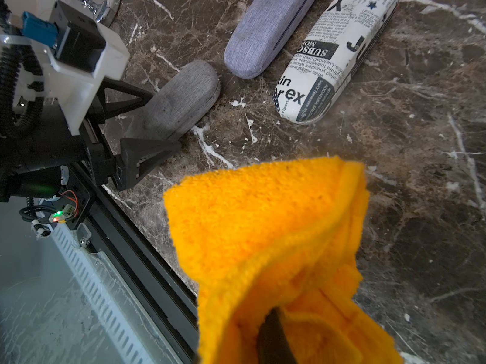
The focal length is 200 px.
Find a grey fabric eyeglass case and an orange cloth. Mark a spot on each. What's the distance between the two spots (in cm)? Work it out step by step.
Grey fabric eyeglass case: at (272, 18), depth: about 22.8 cm
Orange cloth: at (266, 224), depth: about 8.0 cm
Offset in the image plane: about 18.6 cm
Depth offset = 22.8 - 8.0 = 14.8 cm
Distance = sqrt(offset in the image plane^2 + depth offset^2) = sqrt(18.6^2 + 14.8^2) = 23.8 cm
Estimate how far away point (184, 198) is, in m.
0.10
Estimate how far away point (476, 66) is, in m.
0.18
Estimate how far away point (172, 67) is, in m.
0.33
